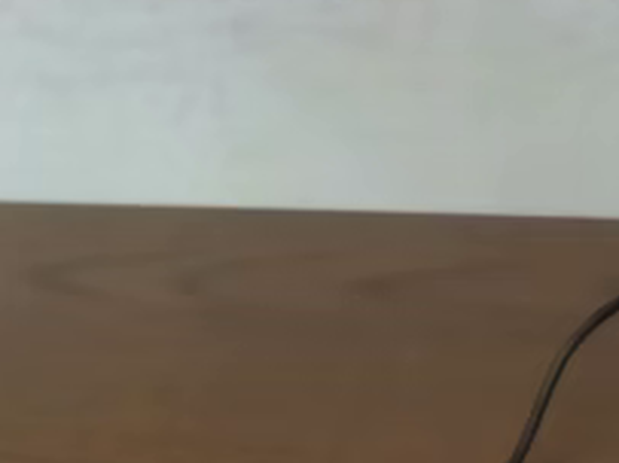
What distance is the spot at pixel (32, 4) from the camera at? 64.4 cm
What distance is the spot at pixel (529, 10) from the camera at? 56.5 cm
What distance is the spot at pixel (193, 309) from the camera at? 54.2 cm
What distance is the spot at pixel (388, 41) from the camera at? 59.4 cm
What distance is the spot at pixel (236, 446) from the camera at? 42.2 cm
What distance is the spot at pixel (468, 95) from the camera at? 59.4 cm
